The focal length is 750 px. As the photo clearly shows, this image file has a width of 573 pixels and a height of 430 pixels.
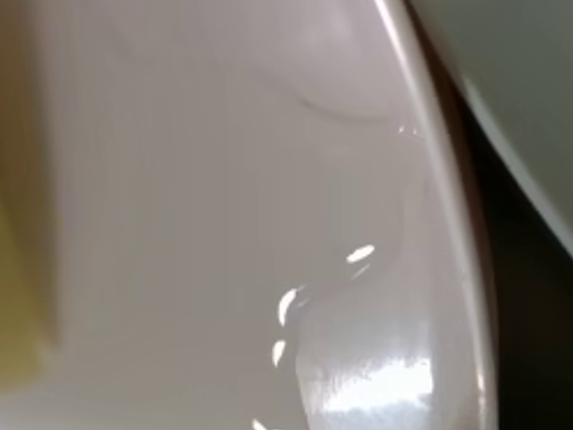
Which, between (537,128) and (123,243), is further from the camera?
(123,243)

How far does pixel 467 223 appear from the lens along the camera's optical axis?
0.227ft

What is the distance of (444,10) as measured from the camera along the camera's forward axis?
67 mm

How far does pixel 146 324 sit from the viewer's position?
0.339 ft

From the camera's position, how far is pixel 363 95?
74mm

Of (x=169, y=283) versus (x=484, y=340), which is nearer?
(x=484, y=340)

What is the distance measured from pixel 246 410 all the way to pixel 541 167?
0.171 ft

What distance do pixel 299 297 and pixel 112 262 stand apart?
2.8 centimetres

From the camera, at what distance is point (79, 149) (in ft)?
0.327

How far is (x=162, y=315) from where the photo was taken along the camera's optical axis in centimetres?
10.1

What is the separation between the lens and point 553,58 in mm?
64

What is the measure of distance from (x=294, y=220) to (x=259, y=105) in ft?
0.042

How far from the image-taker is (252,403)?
97mm

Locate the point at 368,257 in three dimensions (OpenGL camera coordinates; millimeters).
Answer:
(9, -4, -79)

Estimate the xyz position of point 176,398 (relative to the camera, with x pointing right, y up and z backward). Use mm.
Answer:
(-14, -25, -105)

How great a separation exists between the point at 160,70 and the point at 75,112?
15 millimetres

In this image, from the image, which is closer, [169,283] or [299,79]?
[299,79]

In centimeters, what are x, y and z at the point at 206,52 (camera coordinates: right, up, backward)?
(-0.8, 1.7, -8.4)

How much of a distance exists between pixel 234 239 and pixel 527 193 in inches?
1.44

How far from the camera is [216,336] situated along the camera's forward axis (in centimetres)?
9.7

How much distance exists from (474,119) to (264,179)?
0.026 m
